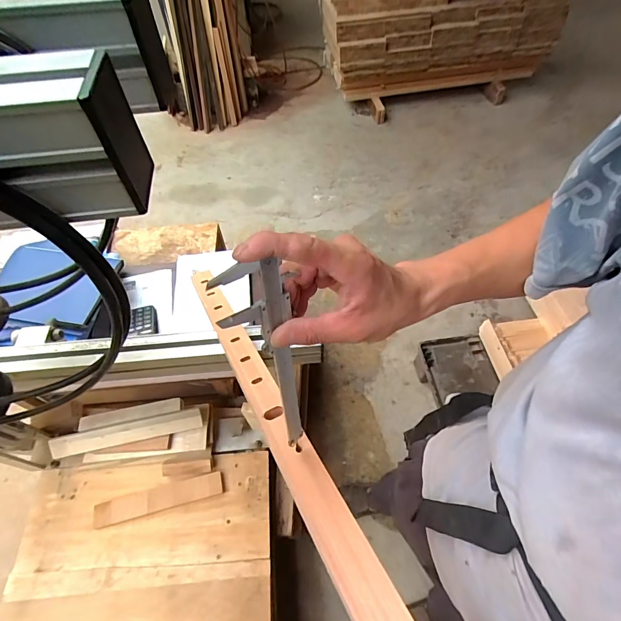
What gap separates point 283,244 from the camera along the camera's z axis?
0.243 m

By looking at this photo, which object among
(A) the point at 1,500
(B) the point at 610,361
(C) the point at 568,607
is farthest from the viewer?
(A) the point at 1,500

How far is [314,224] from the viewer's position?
220.9 cm

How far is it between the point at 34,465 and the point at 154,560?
1.557ft

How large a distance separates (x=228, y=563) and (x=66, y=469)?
0.579 m

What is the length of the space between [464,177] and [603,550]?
2418mm

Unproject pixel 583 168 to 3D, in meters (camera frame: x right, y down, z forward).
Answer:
(0.220, -0.114, 0.296)

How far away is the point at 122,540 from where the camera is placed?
3.297ft

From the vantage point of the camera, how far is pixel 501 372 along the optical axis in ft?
4.497

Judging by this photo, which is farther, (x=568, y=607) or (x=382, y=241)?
(x=382, y=241)

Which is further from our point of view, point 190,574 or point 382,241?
point 382,241

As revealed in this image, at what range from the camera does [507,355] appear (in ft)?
4.432

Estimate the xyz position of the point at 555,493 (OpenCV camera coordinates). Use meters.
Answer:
(0.182, 0.136, 0.274)

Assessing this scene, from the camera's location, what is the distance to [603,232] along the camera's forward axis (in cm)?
30.8

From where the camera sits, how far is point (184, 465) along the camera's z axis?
106.7cm

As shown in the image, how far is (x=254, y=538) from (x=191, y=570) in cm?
17.5

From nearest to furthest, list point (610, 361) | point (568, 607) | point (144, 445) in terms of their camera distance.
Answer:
point (610, 361), point (568, 607), point (144, 445)

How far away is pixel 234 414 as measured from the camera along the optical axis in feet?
3.906

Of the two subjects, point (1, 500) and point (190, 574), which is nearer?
point (190, 574)

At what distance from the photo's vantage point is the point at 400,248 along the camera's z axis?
207.4cm

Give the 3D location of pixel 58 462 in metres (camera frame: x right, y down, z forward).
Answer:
(-0.773, 0.467, 1.129)

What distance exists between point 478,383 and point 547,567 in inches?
46.85

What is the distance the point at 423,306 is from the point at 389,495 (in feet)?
3.068
